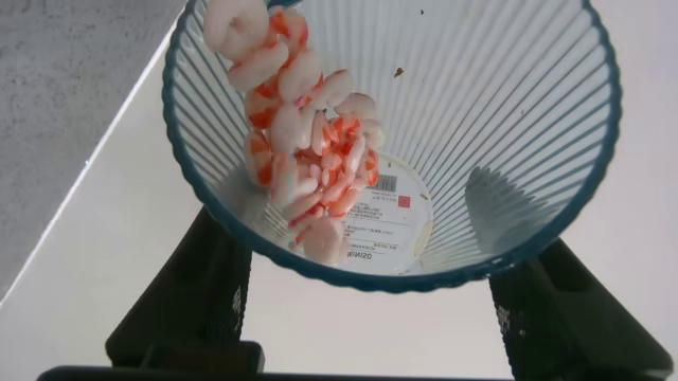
[request] Less than 0.87 m from the camera: is that where the point at (24,328) is? Return a boolean.
[reply] True
[request] Estimate the camera's range to the point at (88,292).
[reply] 0.431 m
[request] What's the distance from my viewpoint to the point at (673,98)?
[reply] 0.295 m
[request] Camera distance of the point at (102,312)?
[reply] 0.445 m
[request] Calculate the distance from the point at (673,98) to the point at (24,328).
[reply] 0.787 m
[request] So how far away from us is the point at (632,29) in this picture?
[reply] 0.281 m
[request] How distant is the point at (511,344) from the point at (632,29)?
[reply] 0.326 m
[request] the depth at the point at (43,336)?
[reply] 0.472 m
